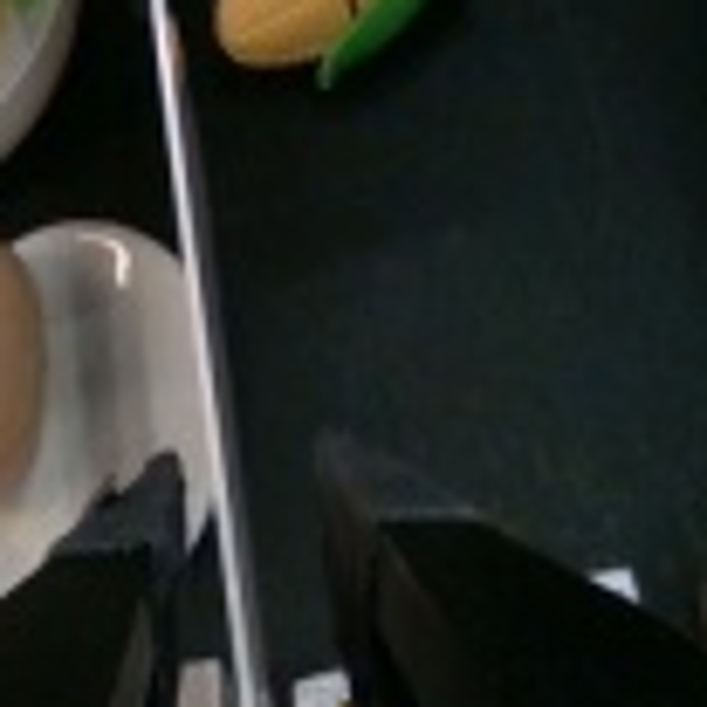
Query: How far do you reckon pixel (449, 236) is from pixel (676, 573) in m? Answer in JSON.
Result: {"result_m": 0.101}
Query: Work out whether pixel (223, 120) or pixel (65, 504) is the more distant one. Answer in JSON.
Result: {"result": "pixel (223, 120)"}
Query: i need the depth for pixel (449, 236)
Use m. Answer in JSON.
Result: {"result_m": 0.345}
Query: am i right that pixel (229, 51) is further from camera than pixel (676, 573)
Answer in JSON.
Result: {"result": true}
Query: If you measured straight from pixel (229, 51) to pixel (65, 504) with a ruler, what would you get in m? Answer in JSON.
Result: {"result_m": 0.125}
